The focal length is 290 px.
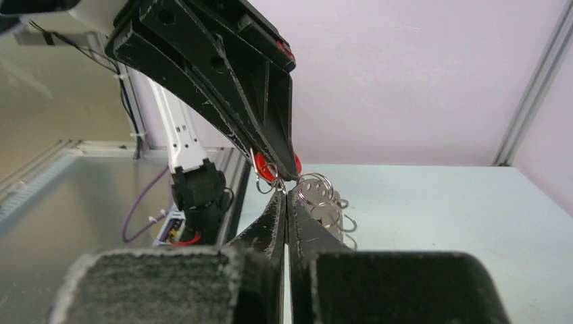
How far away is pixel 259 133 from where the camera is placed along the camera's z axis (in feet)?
0.557

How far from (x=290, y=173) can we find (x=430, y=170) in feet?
2.243

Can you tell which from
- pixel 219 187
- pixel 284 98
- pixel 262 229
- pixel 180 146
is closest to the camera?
pixel 262 229

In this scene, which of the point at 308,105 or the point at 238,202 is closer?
the point at 238,202

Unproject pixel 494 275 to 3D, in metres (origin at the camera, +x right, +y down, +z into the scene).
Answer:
(0.353, 0.192, 0.494)

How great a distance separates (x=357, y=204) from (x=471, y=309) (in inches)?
24.93

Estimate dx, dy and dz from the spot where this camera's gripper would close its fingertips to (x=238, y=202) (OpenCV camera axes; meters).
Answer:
(-0.112, 0.070, 0.501)

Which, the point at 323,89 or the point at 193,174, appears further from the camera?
the point at 323,89

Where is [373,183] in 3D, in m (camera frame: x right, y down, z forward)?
(0.206, 0.049, 0.708)

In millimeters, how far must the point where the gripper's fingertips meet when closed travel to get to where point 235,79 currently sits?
71

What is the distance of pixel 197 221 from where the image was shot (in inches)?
21.23

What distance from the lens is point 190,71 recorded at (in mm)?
163

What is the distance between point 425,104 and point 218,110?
717 mm

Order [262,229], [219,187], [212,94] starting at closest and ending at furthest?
[262,229] < [212,94] < [219,187]

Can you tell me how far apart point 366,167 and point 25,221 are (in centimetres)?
77.9

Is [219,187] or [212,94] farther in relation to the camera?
[219,187]

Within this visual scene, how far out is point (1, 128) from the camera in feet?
5.113

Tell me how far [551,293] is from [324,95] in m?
0.583

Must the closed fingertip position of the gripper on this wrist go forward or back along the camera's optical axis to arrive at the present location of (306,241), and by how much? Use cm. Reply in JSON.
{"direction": "back", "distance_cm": 6.8}

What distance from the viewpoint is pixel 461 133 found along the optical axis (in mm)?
796

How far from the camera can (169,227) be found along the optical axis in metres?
0.584

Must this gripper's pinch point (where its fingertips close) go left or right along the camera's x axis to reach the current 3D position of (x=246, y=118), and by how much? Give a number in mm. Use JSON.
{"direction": "left", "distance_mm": 24}

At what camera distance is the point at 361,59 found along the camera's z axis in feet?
2.296

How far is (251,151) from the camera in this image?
0.570ft

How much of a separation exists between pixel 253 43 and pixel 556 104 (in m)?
0.802

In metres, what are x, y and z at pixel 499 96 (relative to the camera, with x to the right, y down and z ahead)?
(0.537, -0.169, 0.735)

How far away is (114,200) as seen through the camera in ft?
2.156
